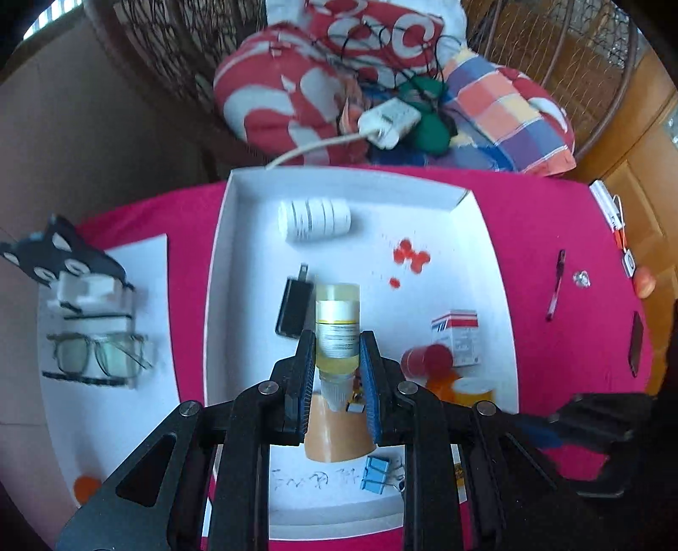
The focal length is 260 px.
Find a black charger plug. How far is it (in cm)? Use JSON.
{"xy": [293, 308], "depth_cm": 19.3}
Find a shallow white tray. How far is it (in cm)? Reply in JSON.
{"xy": [220, 237], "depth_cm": 19.0}
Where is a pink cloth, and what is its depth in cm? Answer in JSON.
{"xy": [543, 237], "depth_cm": 30.7}
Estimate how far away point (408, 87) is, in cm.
44.9
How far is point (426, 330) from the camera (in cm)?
22.7
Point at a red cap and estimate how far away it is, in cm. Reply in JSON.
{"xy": [437, 359], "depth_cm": 17.8}
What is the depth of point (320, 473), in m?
0.168
